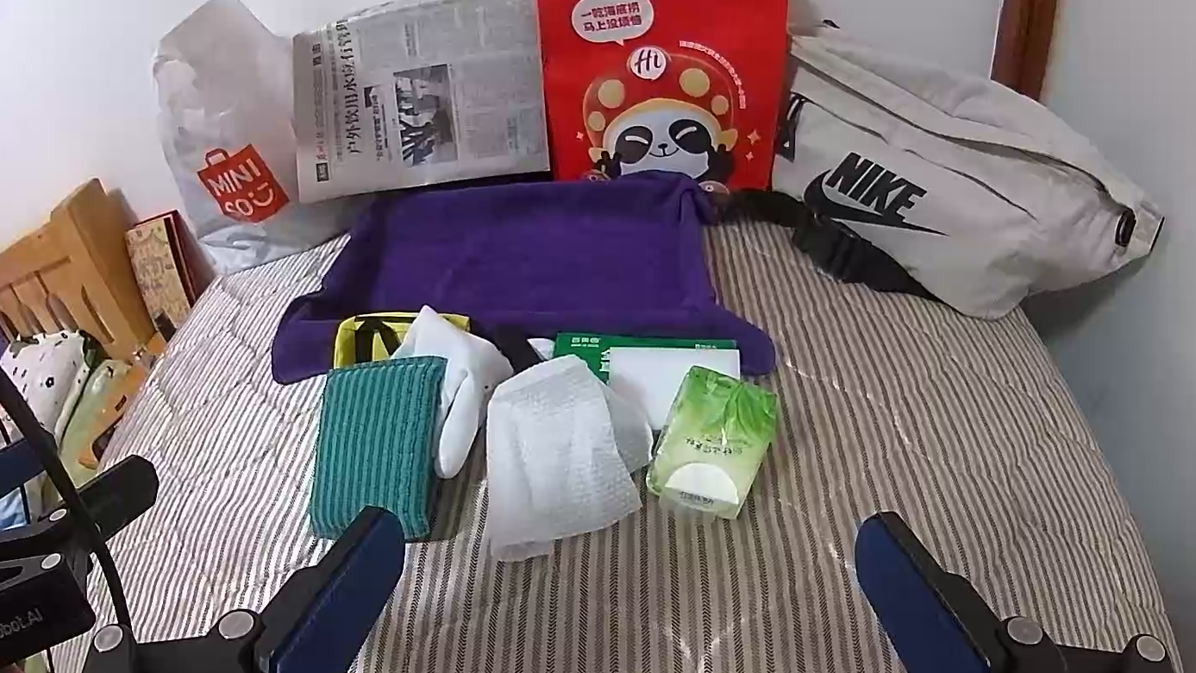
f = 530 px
Which one is physically more compact, the green tissue pack or the white textured cloth near (x=565, y=441)?
Answer:
green tissue pack
In this image, would the green tissue pack be right or left of the yellow pouch?
Answer:
right
What should the robot do to move the red paper bag near (x=665, y=43) to where the white textured cloth near (x=565, y=441) is? Give the distances along the camera's left/right, up/down and forward/back. [meters]
Answer:
0.067 to the left, 0.333 down, 0.137 back
The green tissue pack is where the red paper bag near (x=665, y=43) needs to go. Does it have to move closer to the camera or farther from the camera?
Answer:
closer
In the displayed image, does the white textured cloth near (x=565, y=441) lie down or up relative to the yellow pouch?
Answer:
down
With the red paper bag near (x=665, y=43) as the fixed target, is the green tissue pack moved down or up in the image?
Answer:
up
